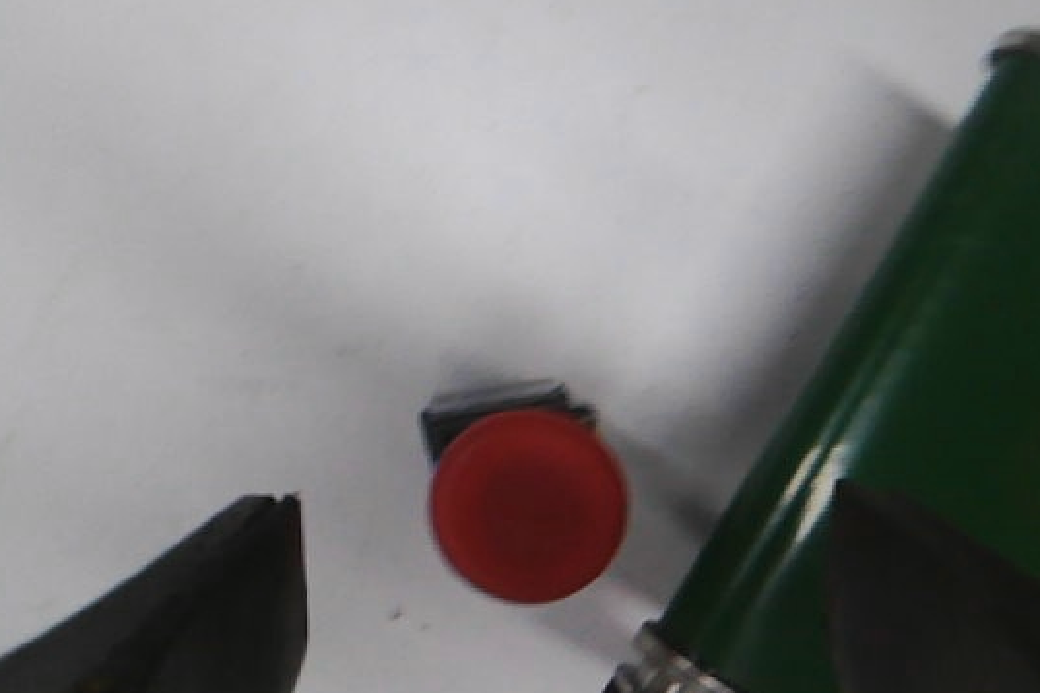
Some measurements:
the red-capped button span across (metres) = 0.04
